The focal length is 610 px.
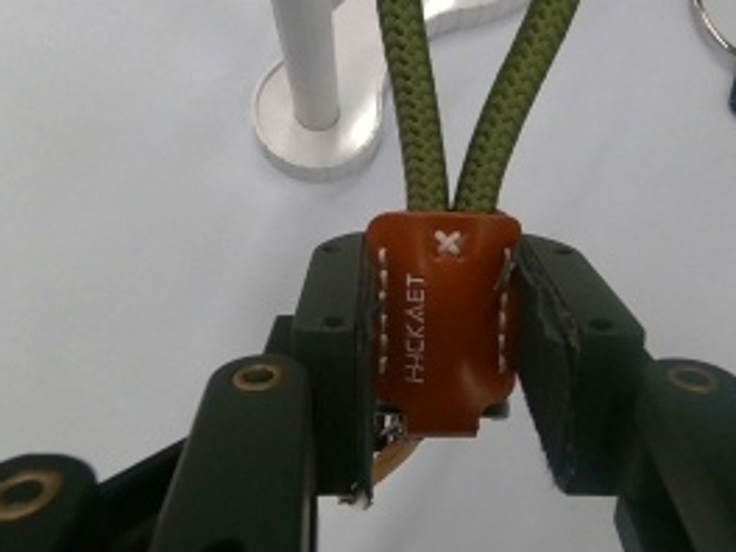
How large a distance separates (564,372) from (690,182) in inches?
9.84

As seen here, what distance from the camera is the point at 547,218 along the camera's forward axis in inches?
11.00

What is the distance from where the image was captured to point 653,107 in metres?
0.292

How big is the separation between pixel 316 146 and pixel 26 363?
15.4 cm

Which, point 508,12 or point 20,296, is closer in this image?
point 20,296

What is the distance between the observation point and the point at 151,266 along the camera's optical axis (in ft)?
0.890

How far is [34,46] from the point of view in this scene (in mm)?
292

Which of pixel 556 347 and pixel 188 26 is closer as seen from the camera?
pixel 556 347

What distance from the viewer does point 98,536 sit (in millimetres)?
64

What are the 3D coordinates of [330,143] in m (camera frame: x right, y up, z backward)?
(-0.016, 0.059, -0.273)

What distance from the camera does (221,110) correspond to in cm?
28.7

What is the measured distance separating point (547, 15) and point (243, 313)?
199 mm

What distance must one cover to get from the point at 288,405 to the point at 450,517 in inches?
8.07

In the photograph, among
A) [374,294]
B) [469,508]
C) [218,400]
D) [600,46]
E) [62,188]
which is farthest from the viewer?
[600,46]

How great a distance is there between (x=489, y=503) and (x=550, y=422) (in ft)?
0.608

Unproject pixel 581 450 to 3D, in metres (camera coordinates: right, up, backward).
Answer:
(0.029, -0.024, -0.079)

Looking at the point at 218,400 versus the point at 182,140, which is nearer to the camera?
the point at 218,400

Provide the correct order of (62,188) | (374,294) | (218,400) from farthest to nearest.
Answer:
(62,188), (374,294), (218,400)

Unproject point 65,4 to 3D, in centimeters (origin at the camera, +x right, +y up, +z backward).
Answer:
(-14.2, 12.8, -29.6)

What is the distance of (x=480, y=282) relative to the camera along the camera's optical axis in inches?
3.90

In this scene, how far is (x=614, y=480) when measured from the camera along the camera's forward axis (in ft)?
0.264

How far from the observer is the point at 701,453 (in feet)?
0.199

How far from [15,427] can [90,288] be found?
6.4cm
